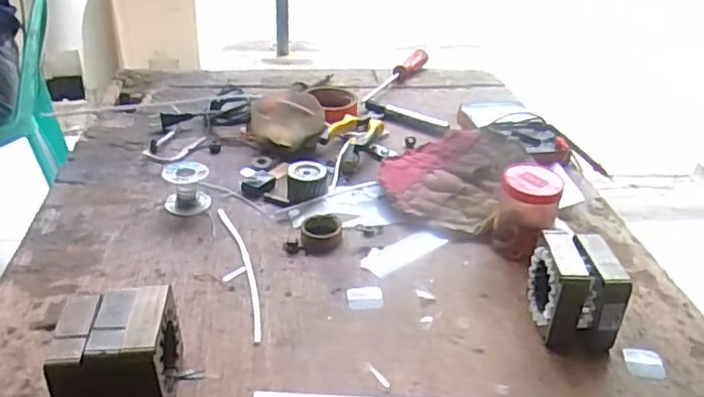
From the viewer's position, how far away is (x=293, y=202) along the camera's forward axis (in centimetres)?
72.6

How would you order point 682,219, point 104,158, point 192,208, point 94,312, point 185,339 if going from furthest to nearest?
1. point 682,219
2. point 104,158
3. point 192,208
4. point 185,339
5. point 94,312

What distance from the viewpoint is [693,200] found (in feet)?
7.146

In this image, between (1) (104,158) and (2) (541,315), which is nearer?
(2) (541,315)

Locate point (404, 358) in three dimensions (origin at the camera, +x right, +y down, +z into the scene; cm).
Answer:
(4.3, 13.3, 53.5)

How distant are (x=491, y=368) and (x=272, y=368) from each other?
18.0cm

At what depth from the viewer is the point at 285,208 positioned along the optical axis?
0.721 m

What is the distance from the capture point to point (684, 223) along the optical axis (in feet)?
6.278

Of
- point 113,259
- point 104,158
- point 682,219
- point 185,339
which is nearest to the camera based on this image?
point 185,339

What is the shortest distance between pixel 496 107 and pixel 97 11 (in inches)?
81.64

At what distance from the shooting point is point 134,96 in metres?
0.995

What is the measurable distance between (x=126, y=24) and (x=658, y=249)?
6.841 feet

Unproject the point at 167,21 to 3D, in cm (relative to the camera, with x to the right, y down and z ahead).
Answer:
(-74.1, -70.9, 258.4)

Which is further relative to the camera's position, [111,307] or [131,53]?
[131,53]

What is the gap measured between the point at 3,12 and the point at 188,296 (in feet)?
3.791

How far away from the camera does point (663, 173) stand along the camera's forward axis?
8.262ft

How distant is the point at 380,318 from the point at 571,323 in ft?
0.534

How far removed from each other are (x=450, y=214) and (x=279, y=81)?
467 millimetres

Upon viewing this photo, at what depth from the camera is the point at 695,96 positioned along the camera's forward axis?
2.531m

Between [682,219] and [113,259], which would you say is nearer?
[113,259]

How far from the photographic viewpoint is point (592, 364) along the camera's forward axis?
543 mm

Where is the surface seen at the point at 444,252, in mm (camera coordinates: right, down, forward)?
(95, 56, 663)

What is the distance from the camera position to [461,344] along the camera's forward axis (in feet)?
1.815
